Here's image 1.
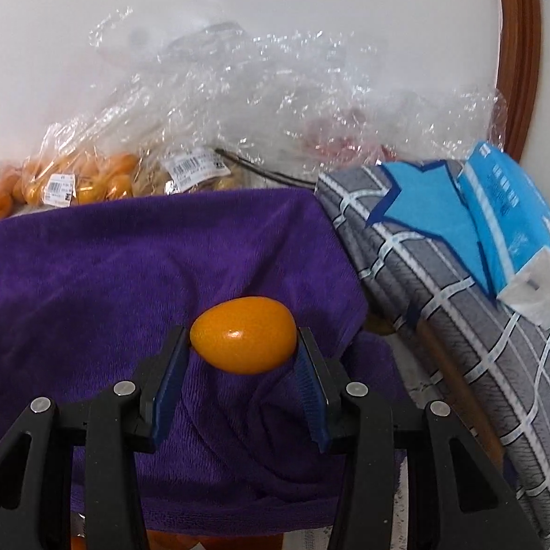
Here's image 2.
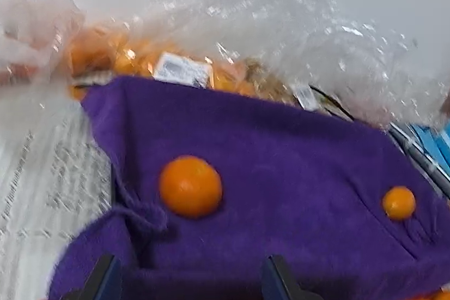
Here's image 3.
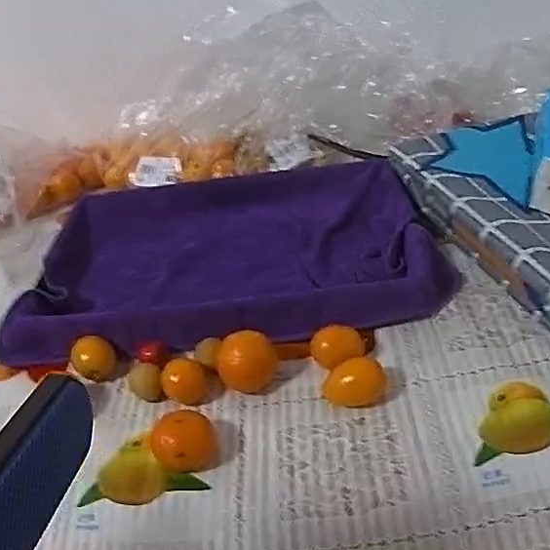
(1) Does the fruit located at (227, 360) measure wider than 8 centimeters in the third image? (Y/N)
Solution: N
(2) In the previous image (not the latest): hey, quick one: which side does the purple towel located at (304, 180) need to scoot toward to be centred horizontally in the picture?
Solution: left
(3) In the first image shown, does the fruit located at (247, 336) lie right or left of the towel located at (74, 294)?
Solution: right
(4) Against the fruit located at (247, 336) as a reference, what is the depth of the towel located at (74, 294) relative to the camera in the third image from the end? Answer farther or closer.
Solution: farther
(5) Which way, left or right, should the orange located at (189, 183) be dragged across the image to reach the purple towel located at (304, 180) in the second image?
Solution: right
